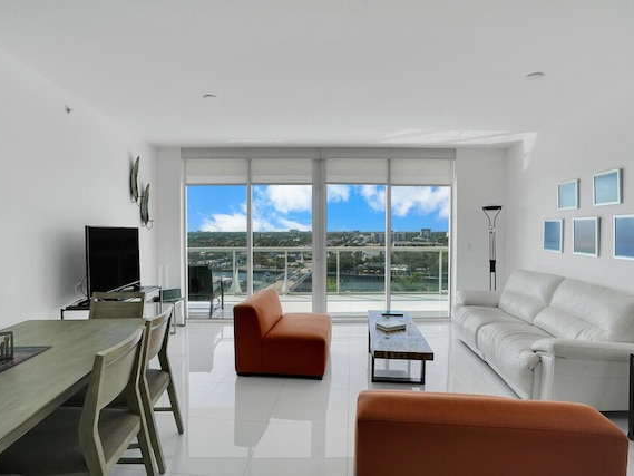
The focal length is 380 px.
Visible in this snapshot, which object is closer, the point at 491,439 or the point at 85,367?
the point at 491,439

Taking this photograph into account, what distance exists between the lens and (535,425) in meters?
1.33

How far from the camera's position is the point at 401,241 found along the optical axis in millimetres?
6139

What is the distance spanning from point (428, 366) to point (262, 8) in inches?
140

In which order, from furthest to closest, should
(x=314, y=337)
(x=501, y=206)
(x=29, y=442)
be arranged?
1. (x=501, y=206)
2. (x=314, y=337)
3. (x=29, y=442)

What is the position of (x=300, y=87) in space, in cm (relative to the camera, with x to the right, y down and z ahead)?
(-15, -135, 344)

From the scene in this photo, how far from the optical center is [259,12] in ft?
7.44

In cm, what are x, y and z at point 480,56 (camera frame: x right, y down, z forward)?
(120, -134, 287)

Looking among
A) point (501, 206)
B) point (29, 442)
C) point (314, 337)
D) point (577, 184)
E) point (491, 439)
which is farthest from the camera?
point (501, 206)

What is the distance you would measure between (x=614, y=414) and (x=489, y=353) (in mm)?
977

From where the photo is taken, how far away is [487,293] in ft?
16.7

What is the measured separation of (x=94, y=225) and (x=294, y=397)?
271cm

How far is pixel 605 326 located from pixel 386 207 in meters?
3.34

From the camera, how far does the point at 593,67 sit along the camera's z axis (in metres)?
3.12

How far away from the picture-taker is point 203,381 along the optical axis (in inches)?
141

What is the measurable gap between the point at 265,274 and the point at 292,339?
8.40 feet

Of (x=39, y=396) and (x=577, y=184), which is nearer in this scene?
(x=39, y=396)

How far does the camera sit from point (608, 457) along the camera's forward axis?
1.30 m

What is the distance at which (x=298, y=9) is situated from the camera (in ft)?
7.35

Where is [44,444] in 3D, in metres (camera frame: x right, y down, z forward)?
(-1.19, 0.90, 1.64)

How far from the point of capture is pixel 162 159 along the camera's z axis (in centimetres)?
587

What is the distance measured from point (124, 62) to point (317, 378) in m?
3.14

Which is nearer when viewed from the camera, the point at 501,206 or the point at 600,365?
the point at 600,365
